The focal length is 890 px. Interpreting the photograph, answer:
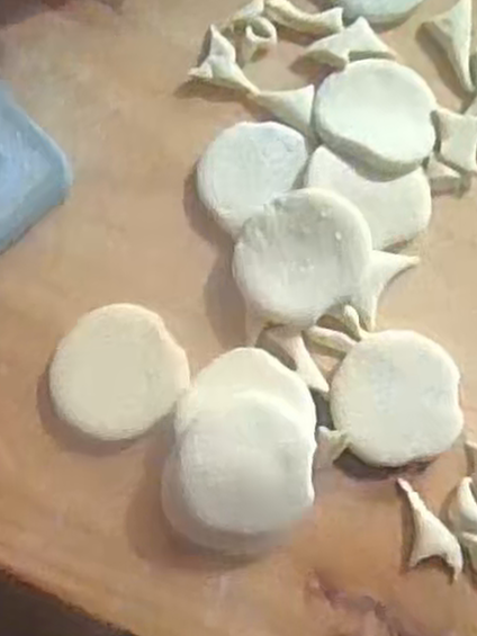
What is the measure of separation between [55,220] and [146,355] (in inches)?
3.86

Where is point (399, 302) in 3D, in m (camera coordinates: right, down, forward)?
(0.093, -0.009, 0.515)

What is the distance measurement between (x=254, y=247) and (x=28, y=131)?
5.61 inches

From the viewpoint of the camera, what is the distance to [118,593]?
18.87 inches

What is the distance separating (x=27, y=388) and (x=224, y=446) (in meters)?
0.122

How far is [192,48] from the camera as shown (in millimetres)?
548

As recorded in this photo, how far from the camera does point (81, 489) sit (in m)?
0.493

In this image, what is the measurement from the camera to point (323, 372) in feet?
1.639

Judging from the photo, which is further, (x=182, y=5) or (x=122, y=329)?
(x=182, y=5)

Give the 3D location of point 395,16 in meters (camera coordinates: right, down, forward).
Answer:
(0.095, -0.182, 0.549)

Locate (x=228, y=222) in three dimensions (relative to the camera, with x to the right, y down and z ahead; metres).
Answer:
(-0.006, -0.054, 0.509)

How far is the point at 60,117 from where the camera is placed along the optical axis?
53.6 centimetres

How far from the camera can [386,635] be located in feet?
1.582

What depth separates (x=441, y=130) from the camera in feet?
1.729

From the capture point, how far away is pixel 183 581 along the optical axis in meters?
0.481

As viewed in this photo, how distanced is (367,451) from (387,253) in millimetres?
113

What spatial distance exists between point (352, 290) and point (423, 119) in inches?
4.43

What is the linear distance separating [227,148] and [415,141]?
0.358 ft

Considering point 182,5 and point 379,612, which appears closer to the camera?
point 379,612

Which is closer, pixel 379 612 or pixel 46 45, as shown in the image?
pixel 379 612

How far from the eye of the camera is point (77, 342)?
0.501 m
